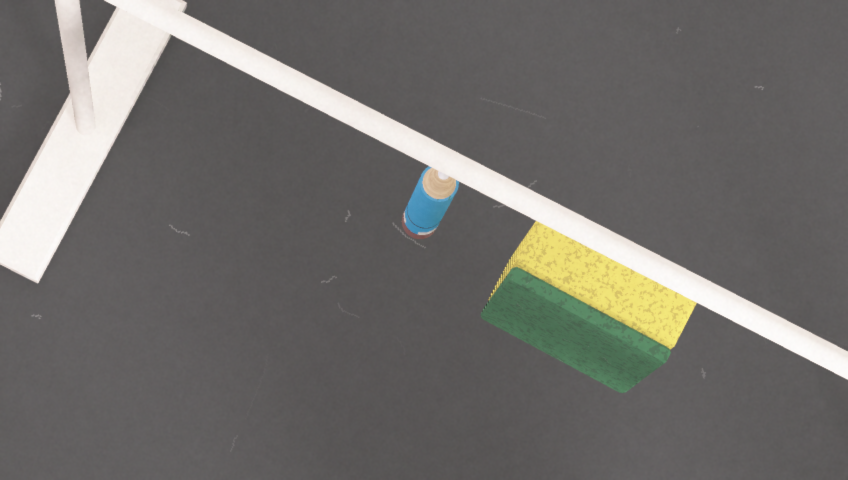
Operator: Between the marker at <428, 203> and the sponge at <586, 309>, what's the distance?
Robot: about 0.08 m
Operator: For this image, determine the depth of the point at <801, 221>.
Robot: about 1.40 m
Operator: Give me the depth of the sponge at <586, 309>.
Robot: about 1.08 m
Operator: For this image, determine the depth of the point at <628, 457>.
Robot: about 1.37 m
